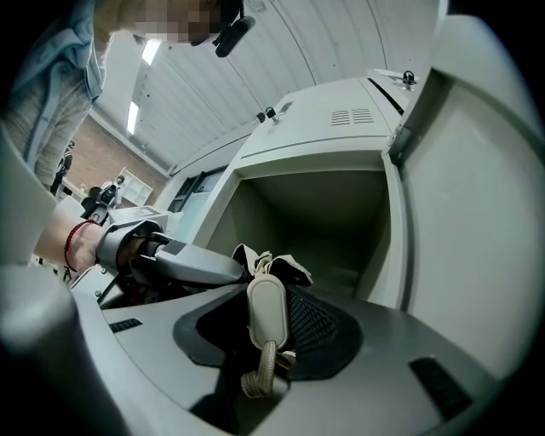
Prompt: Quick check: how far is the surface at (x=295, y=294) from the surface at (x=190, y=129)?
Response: Approx. 3.38 meters.

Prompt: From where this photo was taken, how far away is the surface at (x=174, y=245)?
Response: Approx. 0.09 meters.

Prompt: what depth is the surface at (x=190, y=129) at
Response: Approx. 2.20 meters.

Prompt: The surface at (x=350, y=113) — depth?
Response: Approx. 0.17 meters.

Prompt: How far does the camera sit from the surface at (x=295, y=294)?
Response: Approx. 0.09 meters.

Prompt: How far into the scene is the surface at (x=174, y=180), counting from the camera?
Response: Approx. 3.30 meters.

